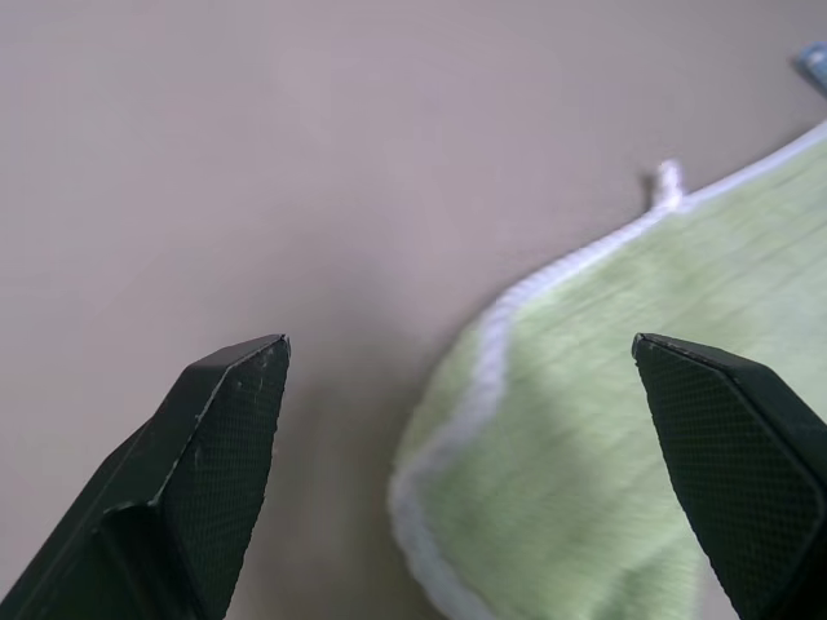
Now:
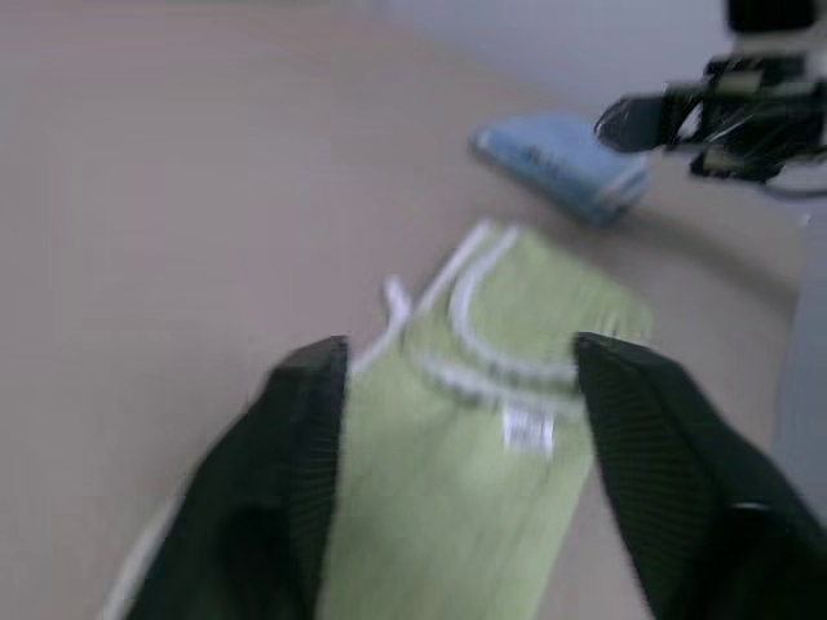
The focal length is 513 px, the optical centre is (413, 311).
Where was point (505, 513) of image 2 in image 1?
[822, 378]
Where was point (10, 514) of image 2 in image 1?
[465, 245]
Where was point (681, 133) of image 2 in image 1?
out of view
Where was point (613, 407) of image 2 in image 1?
on the gripper
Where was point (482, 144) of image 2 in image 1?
[807, 64]
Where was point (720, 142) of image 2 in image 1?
out of view
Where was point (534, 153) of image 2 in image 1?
out of view
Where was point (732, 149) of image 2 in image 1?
out of view
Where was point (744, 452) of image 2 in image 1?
on the gripper
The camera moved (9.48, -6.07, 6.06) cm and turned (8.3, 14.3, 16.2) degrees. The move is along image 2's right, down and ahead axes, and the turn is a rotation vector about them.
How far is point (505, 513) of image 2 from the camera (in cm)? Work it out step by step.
In image 1: (822, 378)
Lens distortion: small
Corrected for the turn = (822, 378) rotated by (-8.3, -14.3, -16.2) degrees = (660, 353)
Disparity in y = 353 − 513 = -160 px
Pixels from centre = 353 − 311 = 42 px
Depth = (focal length × move down − pixels from centre × move ahead) / disparity = (513 × (-6.07) − 42 × 6.06) / (-160) = (-3113.91 − 254.52) / (-160) = -3368.43 / (-160) = 21.1 cm
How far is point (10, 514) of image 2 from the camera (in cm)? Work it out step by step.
In image 1: (465, 245)
Lens distortion: small
Corrected for the turn = (465, 245) rotated by (-8.3, -14.3, -16.2) degrees = (328, 325)
Disparity in x = 328 − 10 = 318 px
Pixels from centre = 328 − 413 = -85 px
Depth = (focal length × move right − pixels from centre × move ahead) / disparity = (513 × 9.48 − (-85) × 6.06) / 318 = (4863.24 − (-515.1)) / 318 = 5378.34 / 318 = 16.9 cm
